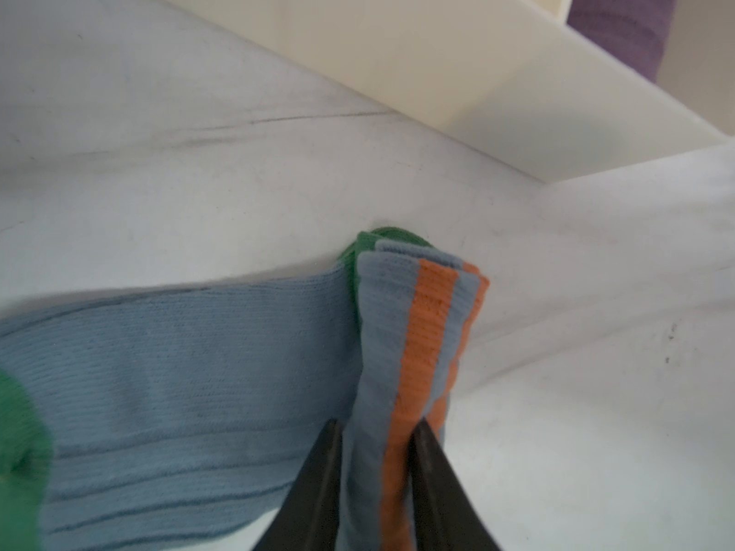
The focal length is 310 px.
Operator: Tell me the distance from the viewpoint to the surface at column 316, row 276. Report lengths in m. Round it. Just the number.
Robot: 0.13
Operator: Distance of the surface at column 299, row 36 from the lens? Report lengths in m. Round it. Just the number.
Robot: 0.11
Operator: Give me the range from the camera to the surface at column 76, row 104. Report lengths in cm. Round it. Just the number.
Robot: 11
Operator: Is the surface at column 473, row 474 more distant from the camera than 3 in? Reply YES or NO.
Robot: YES
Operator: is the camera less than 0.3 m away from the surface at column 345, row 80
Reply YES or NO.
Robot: YES
